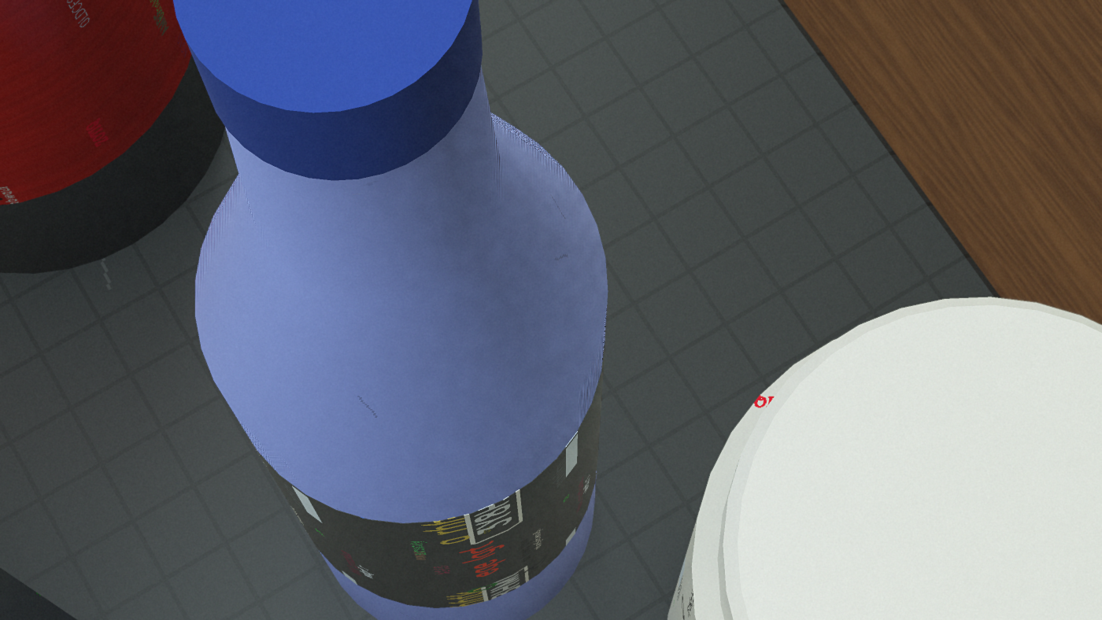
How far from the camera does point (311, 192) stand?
204 mm

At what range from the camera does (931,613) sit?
28.0cm

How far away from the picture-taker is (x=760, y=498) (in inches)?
11.26

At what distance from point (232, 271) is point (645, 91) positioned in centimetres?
20.2

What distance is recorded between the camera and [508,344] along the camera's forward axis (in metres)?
0.251

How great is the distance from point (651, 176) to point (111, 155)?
120 millimetres

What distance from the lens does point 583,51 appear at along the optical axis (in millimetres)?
440

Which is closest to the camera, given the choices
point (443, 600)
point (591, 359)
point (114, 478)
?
point (591, 359)

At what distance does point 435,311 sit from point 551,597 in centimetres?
17.1

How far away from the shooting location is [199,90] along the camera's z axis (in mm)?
408

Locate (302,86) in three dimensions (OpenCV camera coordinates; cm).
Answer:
(-2.4, -2.2, 18.4)

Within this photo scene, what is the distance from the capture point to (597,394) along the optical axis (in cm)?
30.1

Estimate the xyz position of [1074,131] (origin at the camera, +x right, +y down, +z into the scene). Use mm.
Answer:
(383, -130, 1390)

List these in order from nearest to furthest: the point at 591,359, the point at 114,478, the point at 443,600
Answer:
the point at 591,359 < the point at 443,600 < the point at 114,478

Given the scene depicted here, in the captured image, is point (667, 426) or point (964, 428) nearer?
point (964, 428)

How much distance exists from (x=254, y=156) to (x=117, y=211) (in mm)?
214

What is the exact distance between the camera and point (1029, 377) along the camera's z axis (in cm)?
29.2

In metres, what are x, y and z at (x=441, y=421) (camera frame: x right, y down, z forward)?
(-0.015, 0.015, 0.255)

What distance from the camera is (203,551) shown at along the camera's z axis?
1.323 ft

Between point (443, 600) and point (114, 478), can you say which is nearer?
point (443, 600)
